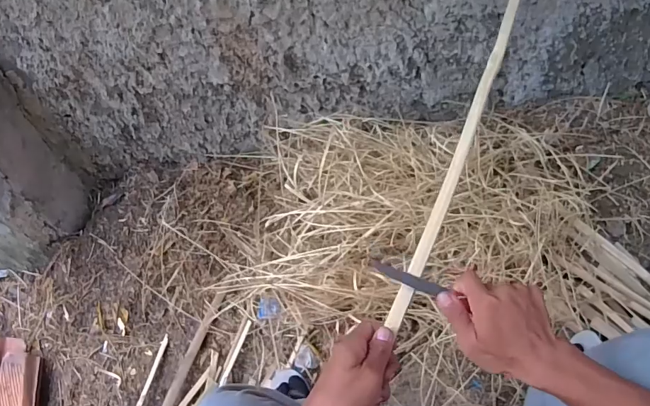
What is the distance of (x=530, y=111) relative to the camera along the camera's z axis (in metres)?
1.05

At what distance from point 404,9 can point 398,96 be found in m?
0.24

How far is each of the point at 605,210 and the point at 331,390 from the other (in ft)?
2.90

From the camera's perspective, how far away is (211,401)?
1.465 feet

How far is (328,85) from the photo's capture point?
1017 millimetres

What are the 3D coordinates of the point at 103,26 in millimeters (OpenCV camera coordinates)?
(-507, -382, 837)

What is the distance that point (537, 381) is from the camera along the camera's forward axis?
1.163 feet

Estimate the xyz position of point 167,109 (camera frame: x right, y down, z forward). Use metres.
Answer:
(-0.410, -0.235, 1.061)

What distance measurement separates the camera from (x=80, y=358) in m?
1.02

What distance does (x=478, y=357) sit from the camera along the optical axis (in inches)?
15.18

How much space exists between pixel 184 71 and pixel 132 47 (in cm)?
14.3

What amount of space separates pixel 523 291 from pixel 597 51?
0.89 meters

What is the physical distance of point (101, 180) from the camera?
1263 mm

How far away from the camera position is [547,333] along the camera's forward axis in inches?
14.69

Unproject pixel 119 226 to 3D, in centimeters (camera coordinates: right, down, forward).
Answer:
(-58.6, 7.5, 115.0)

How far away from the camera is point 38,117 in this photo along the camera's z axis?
3.311 feet
